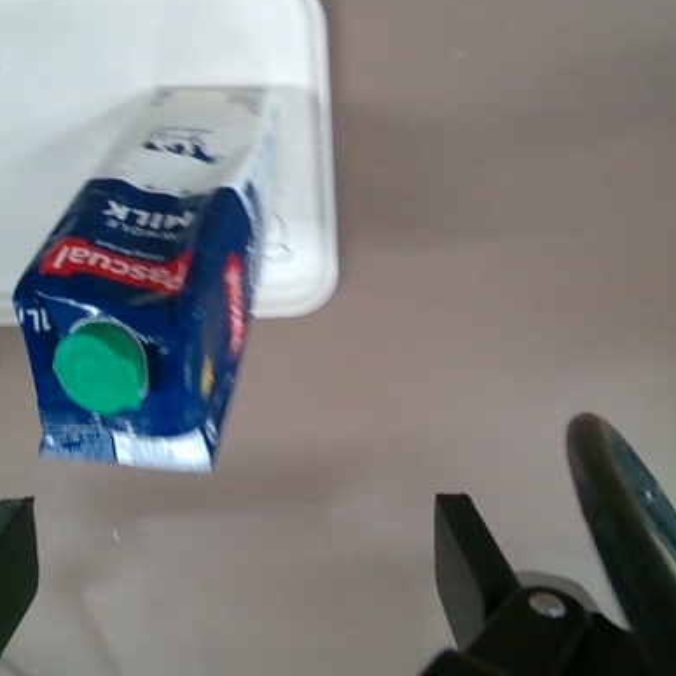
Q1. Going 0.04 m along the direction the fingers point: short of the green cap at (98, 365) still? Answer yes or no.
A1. yes

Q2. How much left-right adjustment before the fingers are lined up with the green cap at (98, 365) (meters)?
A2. It comes to 0.051 m to the left.

